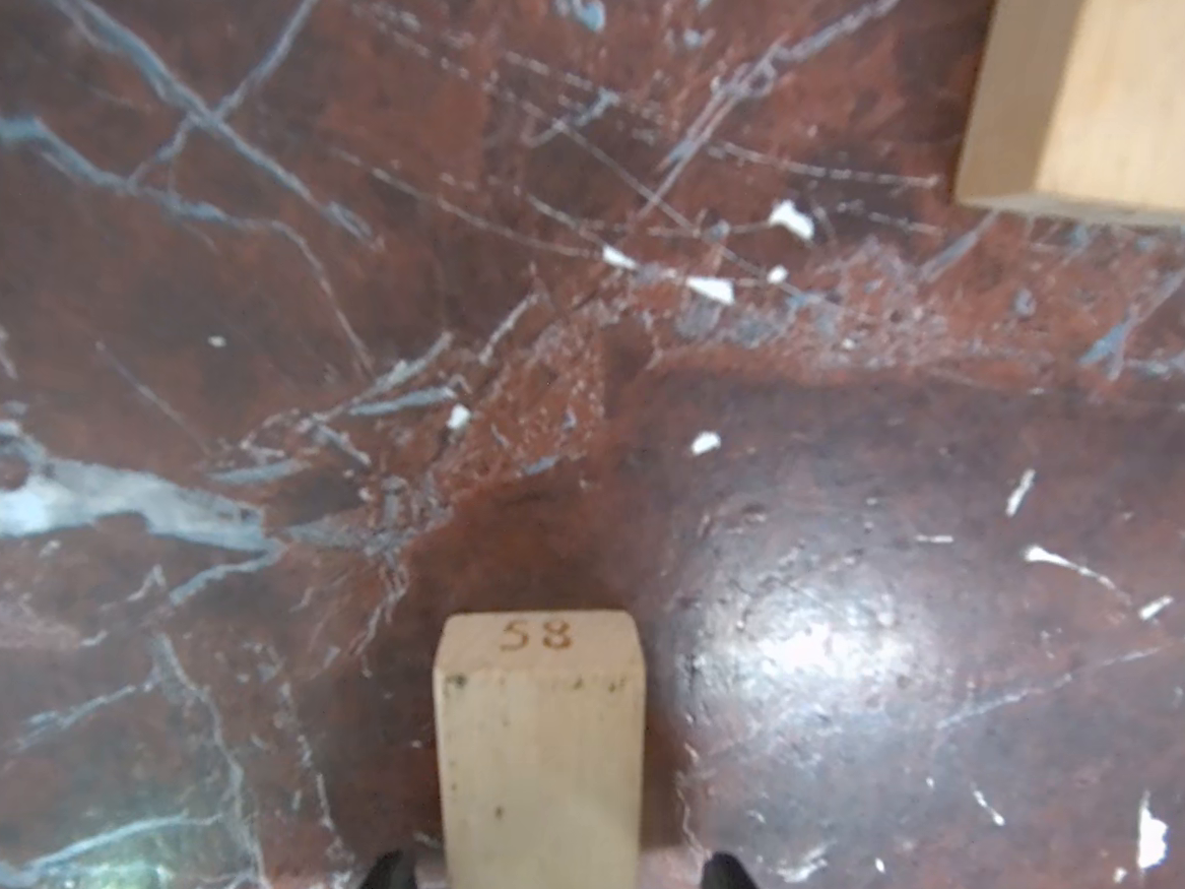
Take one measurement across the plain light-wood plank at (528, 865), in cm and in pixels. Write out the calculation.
Actual size ~ 2.3 cm
Endpoints: (448, 865), (637, 865)
Size in the image = 637 - 448 = 189 px
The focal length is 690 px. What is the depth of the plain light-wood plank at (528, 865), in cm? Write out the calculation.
Depth = focal length * actual size / size in the image = 690 * 2.3 / 189 = 8.4 cm
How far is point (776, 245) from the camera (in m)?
0.080
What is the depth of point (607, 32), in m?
0.072
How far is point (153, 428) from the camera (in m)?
0.083
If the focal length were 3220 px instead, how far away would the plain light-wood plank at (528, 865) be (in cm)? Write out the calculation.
Depth = focal length * actual size / size in the image = 3220 * 2.3 / 189 = 39.2 cm
